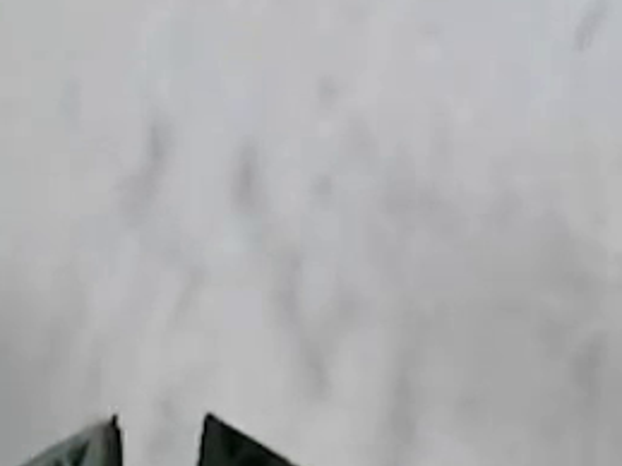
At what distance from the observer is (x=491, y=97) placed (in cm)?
22.6

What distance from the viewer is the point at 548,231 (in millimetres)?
215

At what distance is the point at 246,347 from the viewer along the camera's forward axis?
0.208 meters

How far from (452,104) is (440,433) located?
67mm

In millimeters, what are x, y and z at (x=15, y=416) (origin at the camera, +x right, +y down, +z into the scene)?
(-57, 35, 204)

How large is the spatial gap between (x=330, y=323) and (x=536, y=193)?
4.8 centimetres

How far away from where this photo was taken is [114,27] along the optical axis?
0.234 metres

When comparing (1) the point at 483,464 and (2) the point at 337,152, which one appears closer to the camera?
(1) the point at 483,464

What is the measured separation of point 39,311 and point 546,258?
0.099 m

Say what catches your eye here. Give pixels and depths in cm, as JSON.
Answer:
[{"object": "white table", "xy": [135, 37], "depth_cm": 23.3}]

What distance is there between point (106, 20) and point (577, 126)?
101mm

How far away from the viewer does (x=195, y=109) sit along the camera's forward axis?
0.226 m

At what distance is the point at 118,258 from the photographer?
21.5cm

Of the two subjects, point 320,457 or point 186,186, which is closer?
point 320,457

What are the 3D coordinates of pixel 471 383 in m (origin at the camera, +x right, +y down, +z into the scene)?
(0.030, 0.028, 0.205)

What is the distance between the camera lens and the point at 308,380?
0.205 m

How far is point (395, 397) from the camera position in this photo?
0.204 meters
